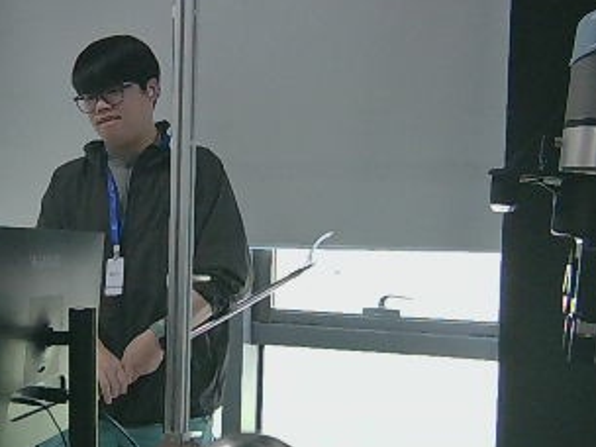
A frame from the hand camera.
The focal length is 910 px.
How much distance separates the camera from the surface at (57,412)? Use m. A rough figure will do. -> 1.3 m
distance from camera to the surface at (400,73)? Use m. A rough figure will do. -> 2.6 m
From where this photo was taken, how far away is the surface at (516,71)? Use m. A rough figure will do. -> 2.2 m
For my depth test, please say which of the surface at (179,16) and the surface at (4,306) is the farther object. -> the surface at (179,16)
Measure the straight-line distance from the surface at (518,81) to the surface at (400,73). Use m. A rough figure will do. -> 0.4 m
